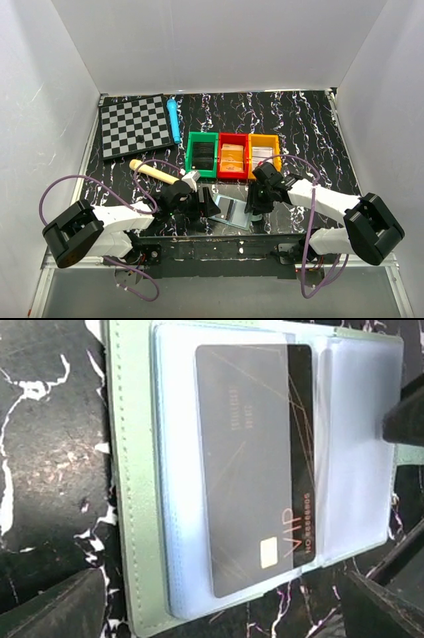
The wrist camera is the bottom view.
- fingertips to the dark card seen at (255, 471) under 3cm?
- Nope
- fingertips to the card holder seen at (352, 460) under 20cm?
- Yep
